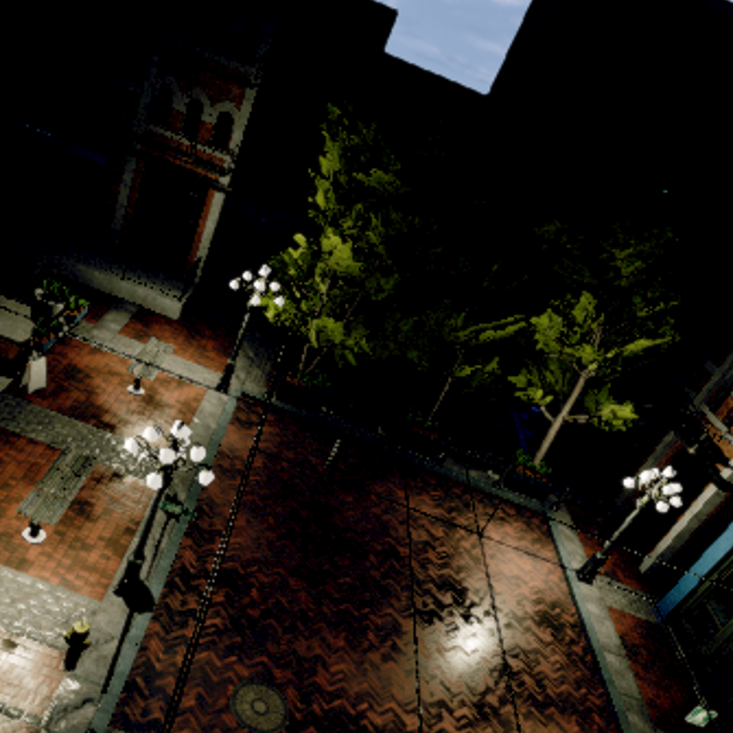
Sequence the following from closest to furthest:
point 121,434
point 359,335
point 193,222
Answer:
point 121,434
point 359,335
point 193,222

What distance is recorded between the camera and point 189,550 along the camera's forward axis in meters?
13.5

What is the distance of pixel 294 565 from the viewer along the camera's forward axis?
47.3 feet

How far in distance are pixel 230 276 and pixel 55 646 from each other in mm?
18080

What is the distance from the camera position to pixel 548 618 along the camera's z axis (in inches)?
657

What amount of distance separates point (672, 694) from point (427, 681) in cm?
641

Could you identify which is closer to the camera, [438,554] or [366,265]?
[438,554]

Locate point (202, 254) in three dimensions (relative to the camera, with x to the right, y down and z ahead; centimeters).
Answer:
(-564, -372, 2391)

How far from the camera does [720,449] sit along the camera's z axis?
2006 centimetres

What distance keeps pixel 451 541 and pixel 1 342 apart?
12.2 m

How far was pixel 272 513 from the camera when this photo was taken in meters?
15.7

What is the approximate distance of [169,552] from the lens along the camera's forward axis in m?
12.9

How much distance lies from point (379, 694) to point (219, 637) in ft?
10.2

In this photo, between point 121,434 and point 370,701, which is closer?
point 370,701

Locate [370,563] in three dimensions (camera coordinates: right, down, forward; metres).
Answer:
(0.07, 4.50, 15.64)

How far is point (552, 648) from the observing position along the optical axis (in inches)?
619

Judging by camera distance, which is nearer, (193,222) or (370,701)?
(370,701)

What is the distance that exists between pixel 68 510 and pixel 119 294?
1087 centimetres

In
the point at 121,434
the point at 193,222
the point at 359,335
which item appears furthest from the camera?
the point at 193,222

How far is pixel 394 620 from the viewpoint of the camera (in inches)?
562

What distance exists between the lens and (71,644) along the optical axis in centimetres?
948

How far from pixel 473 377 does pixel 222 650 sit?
1072 centimetres

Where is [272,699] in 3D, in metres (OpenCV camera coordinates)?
(-1.58, 5.62, 11.12)
